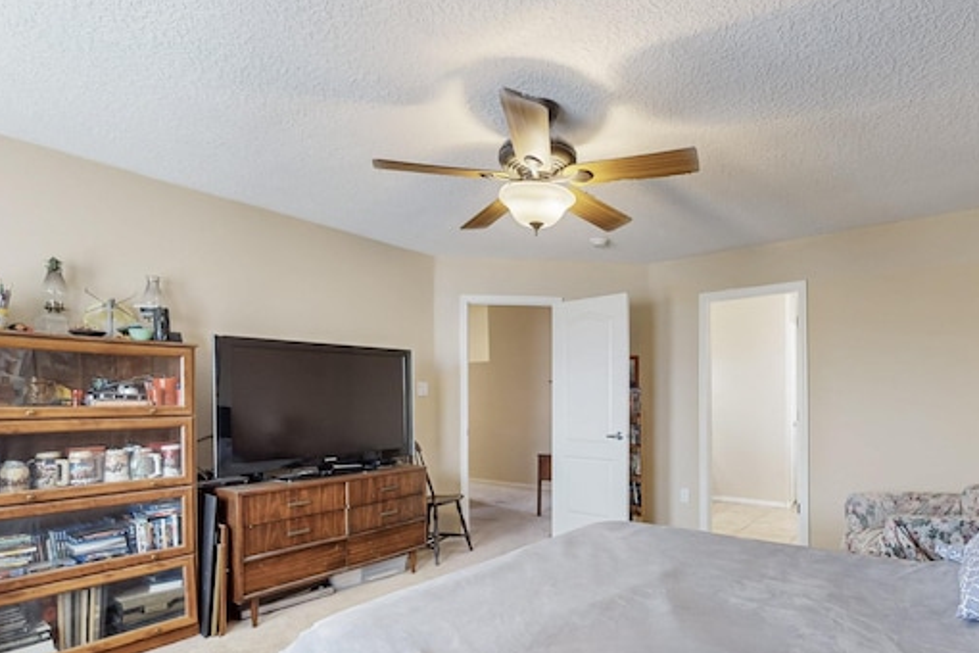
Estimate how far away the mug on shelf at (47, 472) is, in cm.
238.9
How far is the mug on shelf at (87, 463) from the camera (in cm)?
249.6
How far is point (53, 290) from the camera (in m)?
2.543
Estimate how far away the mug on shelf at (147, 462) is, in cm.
267.0
